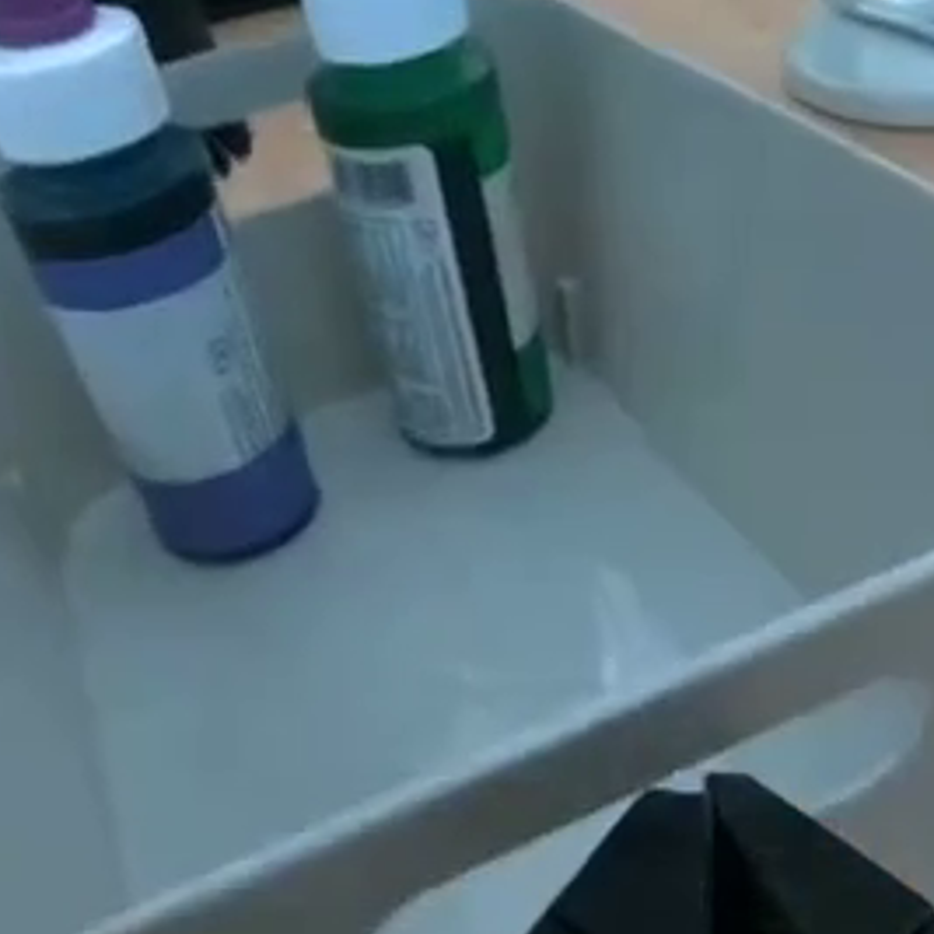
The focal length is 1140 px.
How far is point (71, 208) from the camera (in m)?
0.176
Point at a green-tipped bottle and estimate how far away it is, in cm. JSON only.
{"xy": [404, 96], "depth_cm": 18.8}
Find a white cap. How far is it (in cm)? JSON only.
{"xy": [71, 96], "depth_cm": 16.8}
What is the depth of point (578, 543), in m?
0.219
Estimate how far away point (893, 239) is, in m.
0.152
